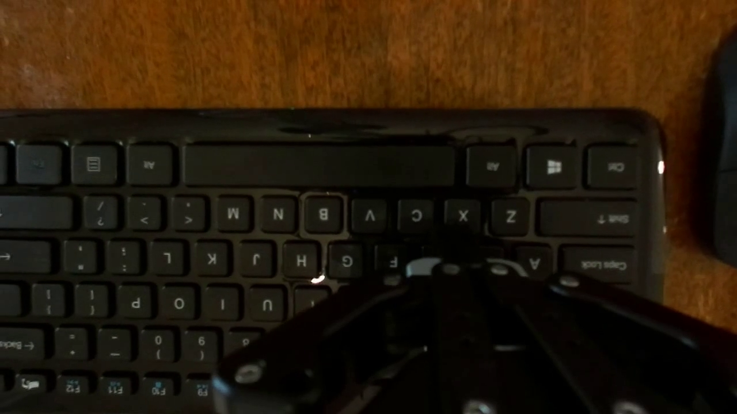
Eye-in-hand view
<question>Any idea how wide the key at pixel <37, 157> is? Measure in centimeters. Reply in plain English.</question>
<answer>The key at pixel <37, 157> measures 2.0 cm across.</answer>
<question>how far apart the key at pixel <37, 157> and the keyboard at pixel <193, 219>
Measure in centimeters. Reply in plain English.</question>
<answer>The key at pixel <37, 157> and the keyboard at pixel <193, 219> sit about 7.1 cm from each other.</answer>
